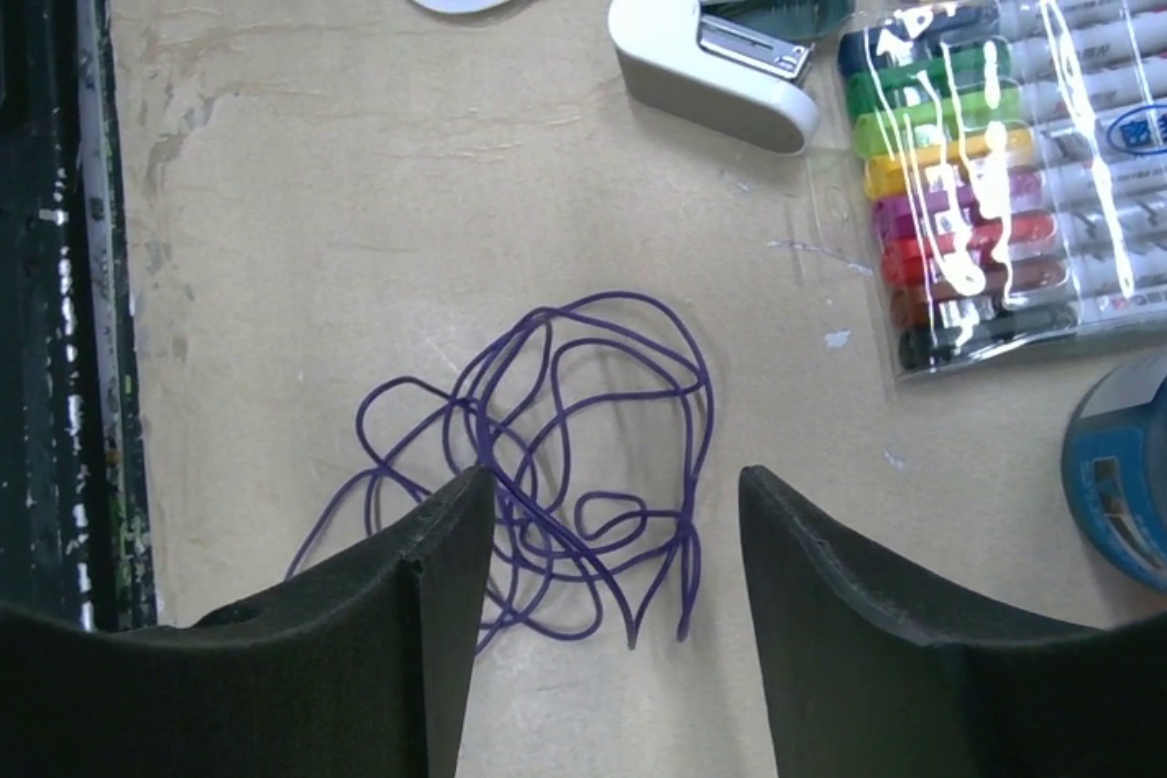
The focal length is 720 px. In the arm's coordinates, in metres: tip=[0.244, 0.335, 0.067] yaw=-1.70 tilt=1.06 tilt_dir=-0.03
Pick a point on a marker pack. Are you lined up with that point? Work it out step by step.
Marker pack: at (1080, 127)
Spot straight below the gripper: (653, 487)
Error right in the image: about 0.116 m
Error up in the image: about 0.092 m
Image right, in the arm's axes = (cos(yaw), sin(yaw)) = (cos(-1.70), sin(-1.70)) = (-0.129, -0.992)
Image up, in the arm's axes = (-sin(yaw), cos(yaw)) = (0.992, -0.129)
Move = error right * image right + error up * image up = 0.116 * (-0.129, -0.992) + 0.092 * (0.992, -0.129) = (0.076, -0.127) m
New position = tip + move = (0.244, 0.335) + (0.076, -0.127) = (0.320, 0.208) m
Distance to move = sqrt(0.076^2 + (-0.127)^2) = 0.148 m
Lined up (within 0.02 m)? 0.148 >= 0.02, so no
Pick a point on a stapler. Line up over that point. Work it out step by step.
Stapler: at (713, 73)
Spot straight below the gripper: (653, 487)
Error right in the image: about 0.022 m
Error up in the image: about 0.109 m
Image right, in the arm's axes = (cos(yaw), sin(yaw)) = (cos(-1.70), sin(-1.70)) = (-0.129, -0.992)
Image up, in the arm's axes = (-sin(yaw), cos(yaw)) = (0.992, -0.129)
Move = error right * image right + error up * image up = 0.022 * (-0.129, -0.992) + 0.109 * (0.992, -0.129) = (0.105, -0.036) m
New position = tip + move = (0.244, 0.335) + (0.105, -0.036) = (0.349, 0.299) m
Distance to move = sqrt(0.105^2 + (-0.036)^2) = 0.111 m
Lined up to begin with (within 0.02 m)? 0.111 >= 0.02, so no
